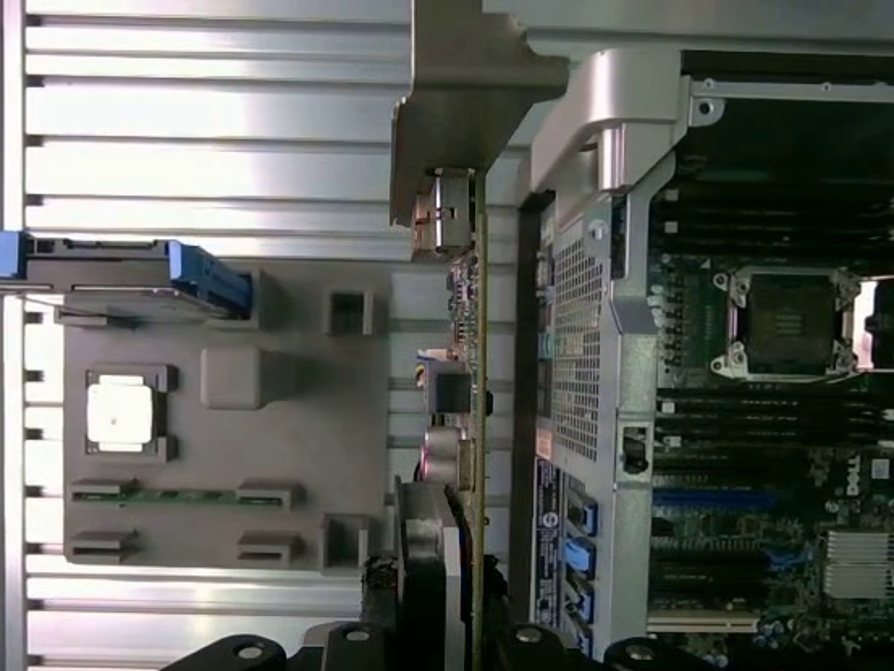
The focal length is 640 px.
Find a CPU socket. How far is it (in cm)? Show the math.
Pixel: (789, 314)
Edges: (726, 323), (852, 327)
Span in pixels = sqrt((852 - 726)^2 + (327 - 323)^2) = 126 px
True span ≈ 8.3 cm
Distance from the camera = focal length * true span / span in pixels = 640 * 8.3 / 126 = 42.2 cm
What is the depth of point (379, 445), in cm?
43.2
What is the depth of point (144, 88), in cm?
42.8
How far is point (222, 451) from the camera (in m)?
0.43
